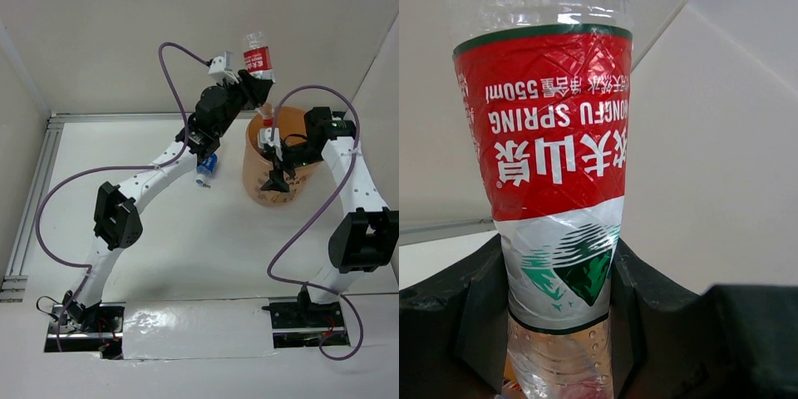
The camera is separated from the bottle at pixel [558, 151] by 9 centimeters.
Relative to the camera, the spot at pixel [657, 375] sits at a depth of 6 centimeters.
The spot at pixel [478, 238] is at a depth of 65 centimeters.
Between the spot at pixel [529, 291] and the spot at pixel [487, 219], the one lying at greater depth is the spot at pixel [487, 219].
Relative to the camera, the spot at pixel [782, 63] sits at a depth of 47 centimeters.
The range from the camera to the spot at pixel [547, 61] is 8 centimeters.
